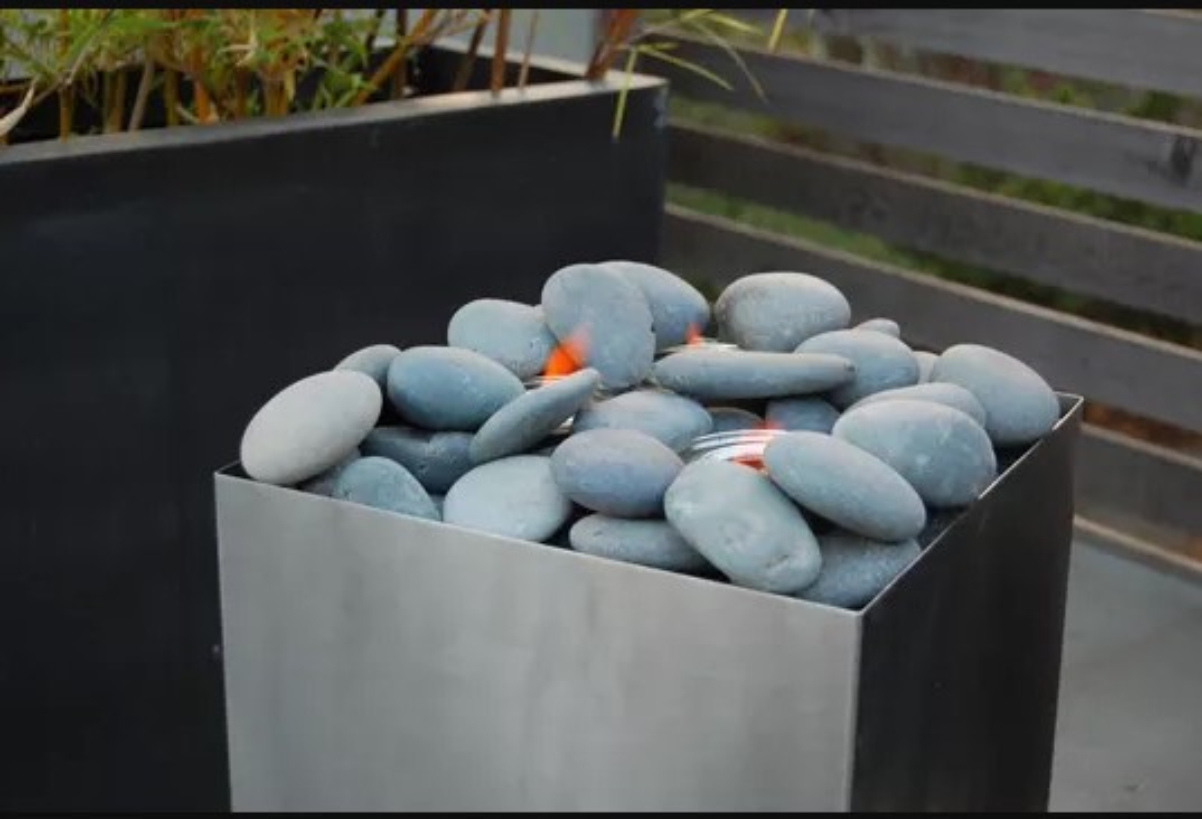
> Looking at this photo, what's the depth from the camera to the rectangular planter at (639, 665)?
1.76 meters
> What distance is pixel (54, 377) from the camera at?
2.50 meters
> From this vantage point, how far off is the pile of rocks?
1.94 meters
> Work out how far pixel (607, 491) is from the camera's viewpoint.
1.83 meters
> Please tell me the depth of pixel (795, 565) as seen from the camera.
1.78 meters
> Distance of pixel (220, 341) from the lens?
2.62 meters
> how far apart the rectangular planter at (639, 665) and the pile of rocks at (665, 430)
0.23 meters
